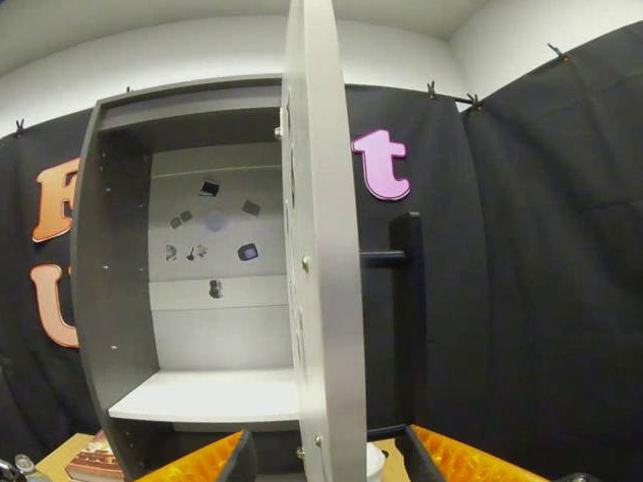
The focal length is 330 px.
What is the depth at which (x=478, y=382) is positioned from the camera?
846 mm

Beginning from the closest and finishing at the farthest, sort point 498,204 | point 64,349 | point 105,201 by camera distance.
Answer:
point 105,201, point 64,349, point 498,204

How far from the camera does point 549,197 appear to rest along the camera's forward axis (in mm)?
799

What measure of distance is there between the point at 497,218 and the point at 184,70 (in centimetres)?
140.0

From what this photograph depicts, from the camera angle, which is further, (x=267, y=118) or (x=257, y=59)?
(x=257, y=59)

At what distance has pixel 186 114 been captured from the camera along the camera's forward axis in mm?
481

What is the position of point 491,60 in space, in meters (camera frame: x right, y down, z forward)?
(0.908, -1.172, 1.355)

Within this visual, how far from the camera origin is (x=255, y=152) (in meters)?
0.741

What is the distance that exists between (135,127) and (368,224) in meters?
0.646

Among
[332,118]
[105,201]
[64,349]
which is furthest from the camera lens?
[64,349]

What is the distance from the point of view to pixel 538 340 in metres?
0.770

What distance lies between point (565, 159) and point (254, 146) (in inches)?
34.18

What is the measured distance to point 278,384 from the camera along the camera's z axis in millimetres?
544

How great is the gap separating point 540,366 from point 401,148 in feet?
2.859

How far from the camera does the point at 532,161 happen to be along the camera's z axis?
33.62 inches

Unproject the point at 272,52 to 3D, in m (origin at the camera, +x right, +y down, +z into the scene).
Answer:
(-0.220, -0.988, 1.246)

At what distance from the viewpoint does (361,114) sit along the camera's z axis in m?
0.981

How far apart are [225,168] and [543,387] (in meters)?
1.114

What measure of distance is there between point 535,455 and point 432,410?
0.423m

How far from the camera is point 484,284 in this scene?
921mm

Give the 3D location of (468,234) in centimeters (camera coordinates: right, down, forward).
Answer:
(45.9, -3.5, 95.1)

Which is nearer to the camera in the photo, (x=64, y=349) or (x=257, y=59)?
(x=64, y=349)

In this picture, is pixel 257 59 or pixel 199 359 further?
pixel 257 59
